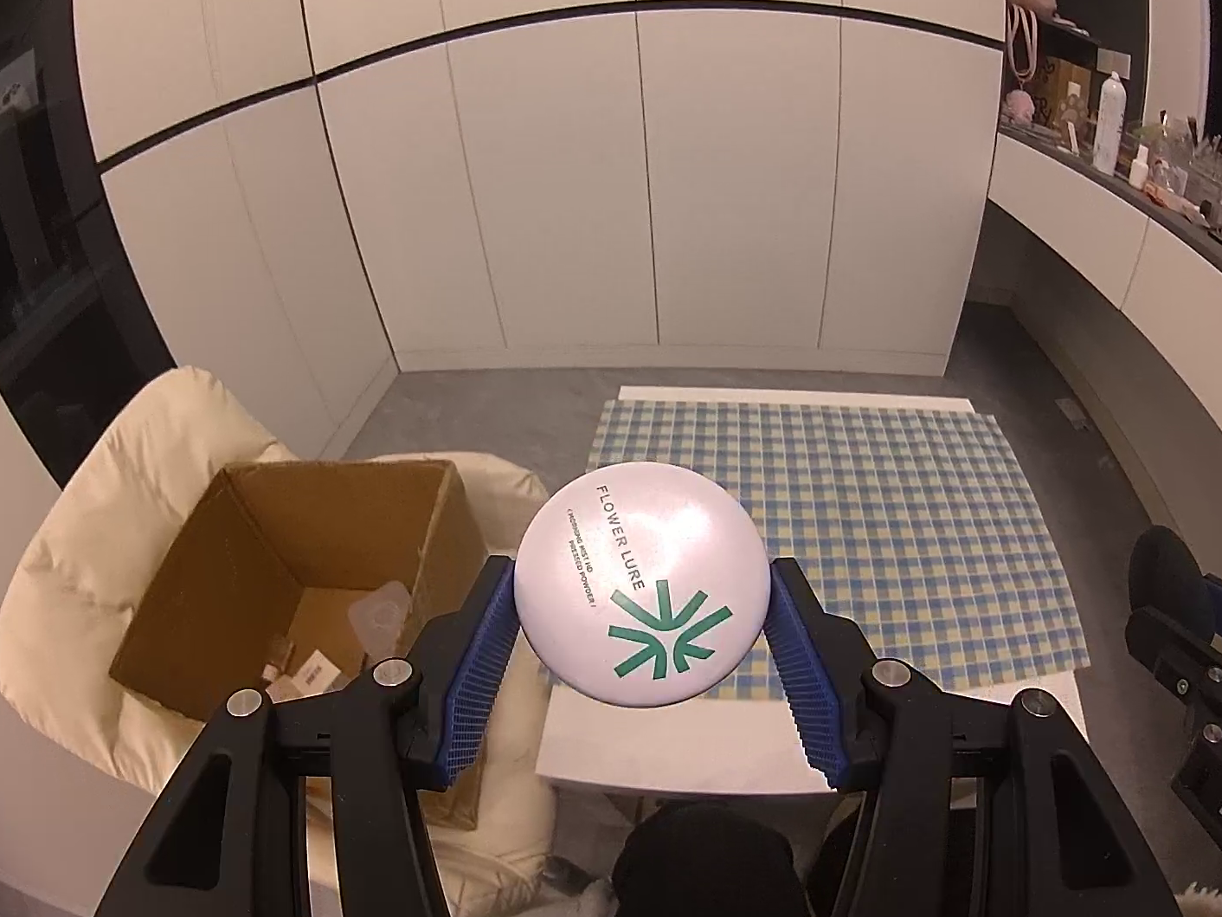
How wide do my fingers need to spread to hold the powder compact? About 0.053 m.
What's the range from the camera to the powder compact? About 0.102 m.
